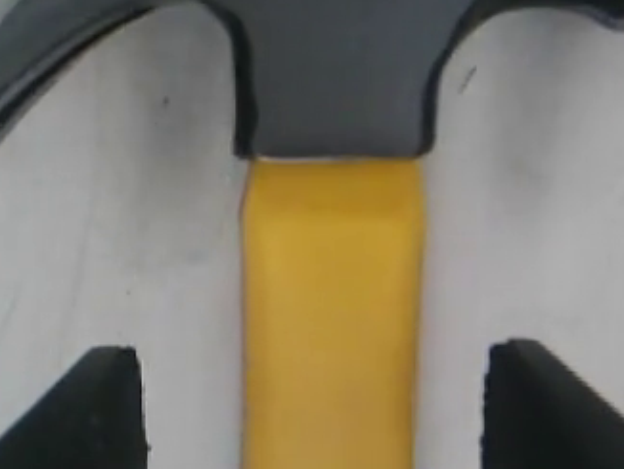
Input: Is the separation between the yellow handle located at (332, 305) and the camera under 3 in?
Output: no
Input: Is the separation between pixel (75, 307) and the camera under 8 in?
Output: yes
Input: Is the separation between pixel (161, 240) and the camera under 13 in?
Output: yes
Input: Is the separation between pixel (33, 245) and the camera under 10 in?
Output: yes
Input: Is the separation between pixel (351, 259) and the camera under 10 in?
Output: yes
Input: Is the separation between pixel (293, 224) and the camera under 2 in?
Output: no
